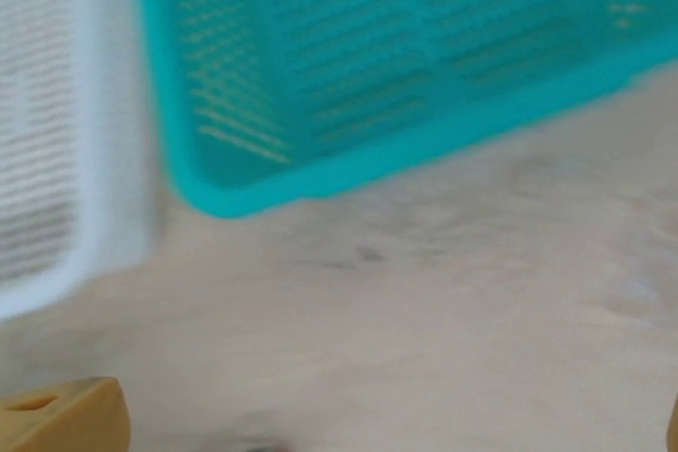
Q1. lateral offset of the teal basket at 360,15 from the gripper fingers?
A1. 26 millimeters left

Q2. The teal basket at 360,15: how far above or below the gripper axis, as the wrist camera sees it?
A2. 13 millimeters up

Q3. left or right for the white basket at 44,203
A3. Left

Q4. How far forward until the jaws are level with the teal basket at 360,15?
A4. 316 millimeters

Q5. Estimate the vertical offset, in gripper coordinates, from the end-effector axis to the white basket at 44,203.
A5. 102 millimeters down

